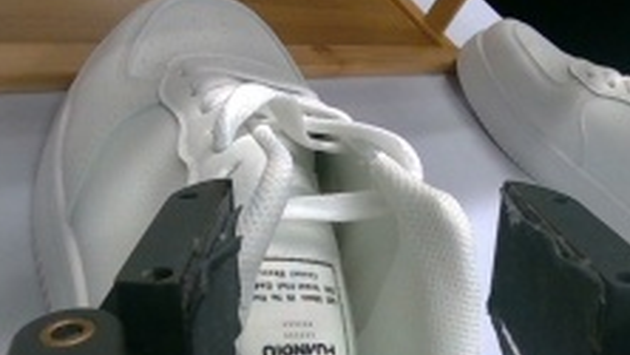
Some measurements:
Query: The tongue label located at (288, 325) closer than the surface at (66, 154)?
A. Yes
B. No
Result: A
